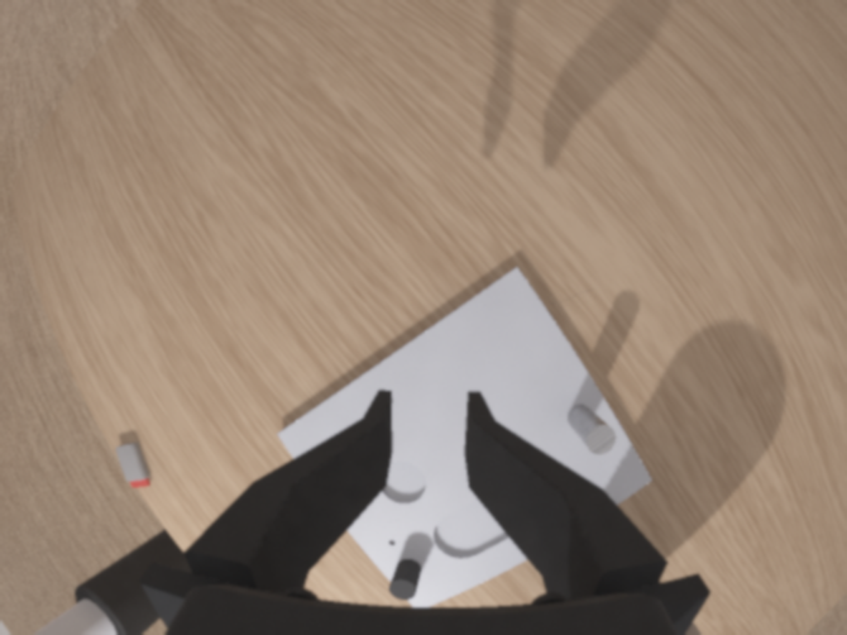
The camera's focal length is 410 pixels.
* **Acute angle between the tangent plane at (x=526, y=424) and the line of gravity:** 90 degrees
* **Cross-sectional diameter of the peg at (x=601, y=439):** 15 mm
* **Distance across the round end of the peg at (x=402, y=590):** 16 mm
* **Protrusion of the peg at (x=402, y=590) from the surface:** 24 mm
